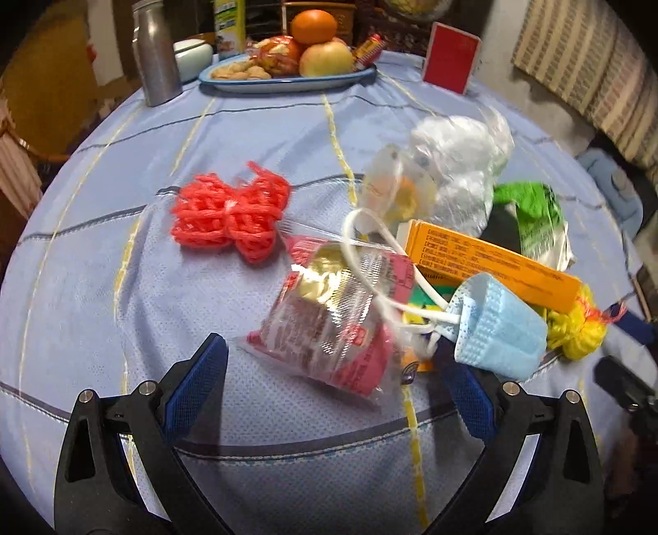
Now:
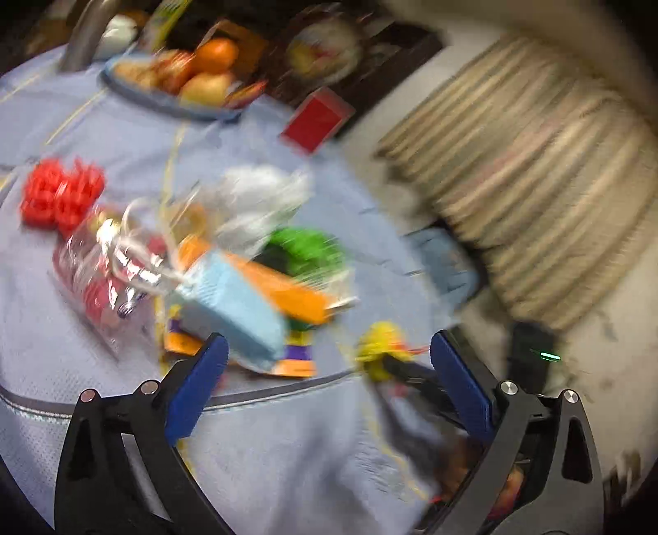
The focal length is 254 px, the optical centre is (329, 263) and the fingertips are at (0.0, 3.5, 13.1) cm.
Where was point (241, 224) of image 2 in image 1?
[459, 188]
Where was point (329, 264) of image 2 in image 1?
[550, 219]
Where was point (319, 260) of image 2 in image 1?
[542, 217]
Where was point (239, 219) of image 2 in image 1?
[455, 182]
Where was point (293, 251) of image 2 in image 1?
[522, 212]
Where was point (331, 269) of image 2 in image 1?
[552, 225]
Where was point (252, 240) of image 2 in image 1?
[476, 206]
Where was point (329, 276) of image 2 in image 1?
[550, 234]
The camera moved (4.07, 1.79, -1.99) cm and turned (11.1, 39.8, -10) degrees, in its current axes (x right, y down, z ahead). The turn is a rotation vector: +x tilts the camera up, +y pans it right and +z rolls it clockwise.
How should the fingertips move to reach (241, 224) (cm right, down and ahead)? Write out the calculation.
Match in image 1: (459, 188)
Lens distortion: too large to triangulate
Depth ≈ 17.0 cm
Right of the camera ≈ -6.3 cm
Down from the camera ≈ -2.8 cm
Offset = (right, down, depth) − fingertips = (-6.3, -2.8, 17.0) − (0.0, 3.5, 13.1) = (-6.3, -6.3, 3.9) cm
Would the fingertips close on that exact spot? no
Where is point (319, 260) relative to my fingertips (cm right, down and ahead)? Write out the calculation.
Match in image 1: (542, 217)
Lens distortion: too large to triangulate
Depth ≈ 19.7 cm
Right of the camera = (x − centre x) × depth ÷ focal length = (319 − 329) × 19.7 ÷ 254 = -0.8 cm
Down from the camera = (y − centre y) × depth ÷ focal length = (260 − 263) × 19.7 ÷ 254 = -0.2 cm
Offset = (right, down, depth) − fingertips = (-0.8, -0.2, 19.7) − (0.0, 3.5, 13.1) = (-0.8, -3.7, 6.6) cm
Would the fingertips close on that exact spot? no
